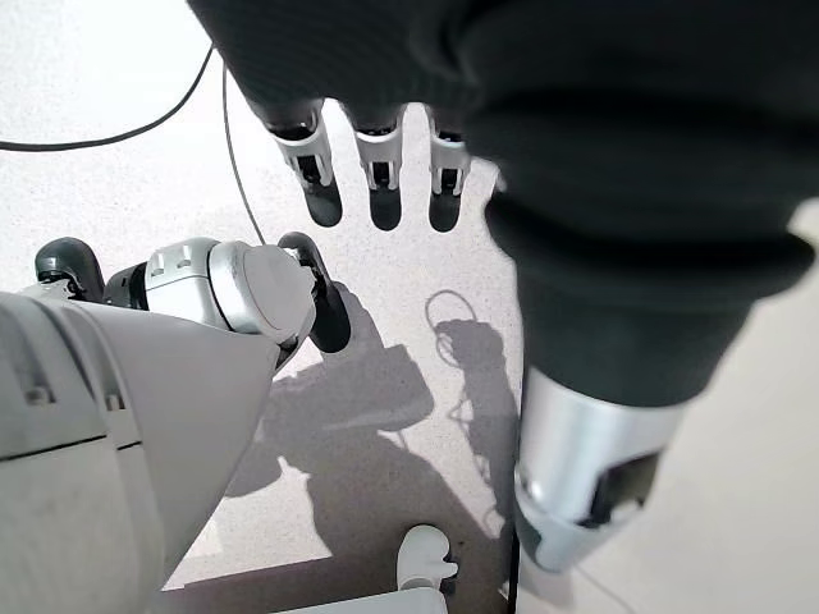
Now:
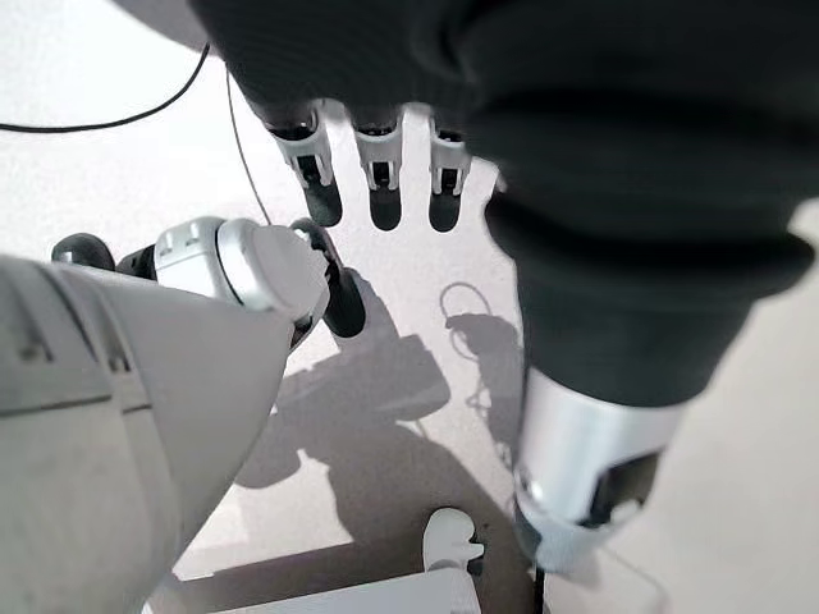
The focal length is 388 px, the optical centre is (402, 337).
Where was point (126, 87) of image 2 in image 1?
[121, 97]
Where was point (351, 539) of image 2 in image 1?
[327, 553]
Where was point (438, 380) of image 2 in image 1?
[421, 392]
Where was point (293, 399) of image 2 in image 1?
[274, 411]
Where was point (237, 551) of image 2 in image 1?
[210, 564]
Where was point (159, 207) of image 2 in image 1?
[148, 215]
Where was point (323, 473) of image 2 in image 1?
[302, 484]
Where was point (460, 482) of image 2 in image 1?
[437, 498]
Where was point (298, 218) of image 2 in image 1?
[288, 232]
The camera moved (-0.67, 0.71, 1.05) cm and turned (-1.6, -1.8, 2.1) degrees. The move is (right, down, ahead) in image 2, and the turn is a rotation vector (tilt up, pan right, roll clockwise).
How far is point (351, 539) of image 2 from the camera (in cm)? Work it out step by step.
Match in image 1: (327, 553)
Lens distortion: small
Without the rotation = (327, 553) rotated by (1.6, 1.8, -2.1) degrees = (348, 540)
Disparity in x = 348 - 351 = -3 px, too small to triangulate
Depth ≈ 72.1 cm
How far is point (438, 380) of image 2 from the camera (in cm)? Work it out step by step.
Match in image 1: (421, 392)
Lens distortion: small
Without the rotation = (421, 392) rotated by (1.6, 1.8, -2.1) degrees = (435, 380)
Disparity in x = 435 - 438 = -3 px, too small to triangulate
Depth ≈ 68.0 cm
